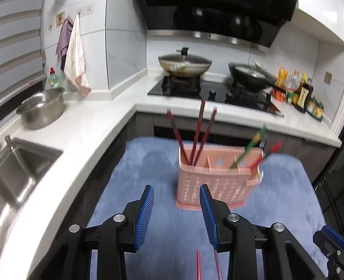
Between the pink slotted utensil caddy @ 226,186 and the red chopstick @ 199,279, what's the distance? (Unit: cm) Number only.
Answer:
20.8
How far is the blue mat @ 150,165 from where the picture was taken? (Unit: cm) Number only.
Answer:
46.4
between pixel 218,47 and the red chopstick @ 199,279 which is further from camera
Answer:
pixel 218,47
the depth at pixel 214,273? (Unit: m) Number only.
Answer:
0.221
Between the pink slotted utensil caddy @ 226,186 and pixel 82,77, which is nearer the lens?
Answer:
pink slotted utensil caddy @ 226,186
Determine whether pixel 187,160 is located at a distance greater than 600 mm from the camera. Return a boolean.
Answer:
False
